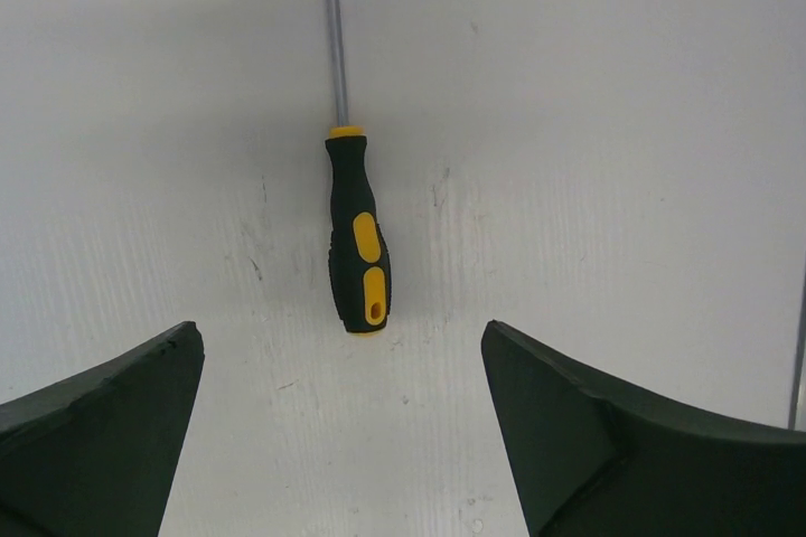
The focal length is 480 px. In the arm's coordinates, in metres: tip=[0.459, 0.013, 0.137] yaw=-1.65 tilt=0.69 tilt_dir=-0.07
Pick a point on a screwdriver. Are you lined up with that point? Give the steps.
Screwdriver: pixel (358, 262)
Spot straight below the gripper: (346, 277)
Gap right in the picture ≈ 0.005 m
Gap up in the picture ≈ 0.007 m
Picture right, in the arm's axes = (cos(yaw), sin(yaw)) = (cos(-1.65), sin(-1.65)) = (-0.079, -0.997)
Picture up, in the arm's axes = (-sin(yaw), cos(yaw)) = (0.997, -0.079)
Move = gap right × picture right + gap up × picture up = 0.005 × (-0.079, -0.997) + 0.007 × (0.997, -0.079) = (0.007, -0.006) m
Goal = tip + move = (0.459, 0.013) + (0.007, -0.006) = (0.466, 0.007) m
Length of the move = √(0.007² + (-0.006)²) = 0.009 m
Lined up (within 0.02 m)? 0.009 < 0.02, so yes
